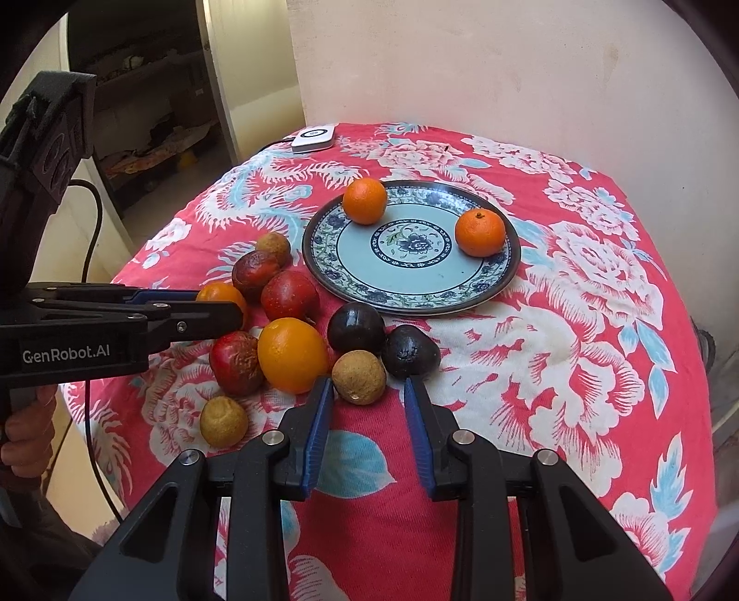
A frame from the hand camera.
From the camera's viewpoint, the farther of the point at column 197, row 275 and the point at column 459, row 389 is the point at column 197, row 275.
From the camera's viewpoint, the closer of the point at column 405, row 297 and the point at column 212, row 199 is the point at column 405, row 297.
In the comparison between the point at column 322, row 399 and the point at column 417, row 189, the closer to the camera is the point at column 322, row 399.
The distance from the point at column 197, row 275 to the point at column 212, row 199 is 15cm.
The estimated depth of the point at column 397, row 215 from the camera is 22cm.
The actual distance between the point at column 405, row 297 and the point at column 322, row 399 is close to 8cm.
